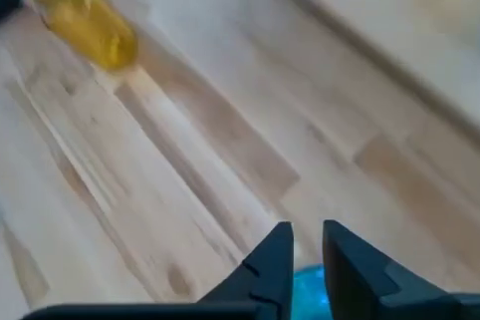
> Could you tell me the side and height adjustment to line the gripper up with the yellow vase?
[a] right 0.212m, up 0.093m [b] left 0.212m, up 0.093m [c] left 0.212m, down 0.093m [d] right 0.212m, down 0.093m
[b]
> Along the gripper's pointing direction, would the yellow vase lie beyond a 0.16m advance?
[a] No [b] Yes
[b]
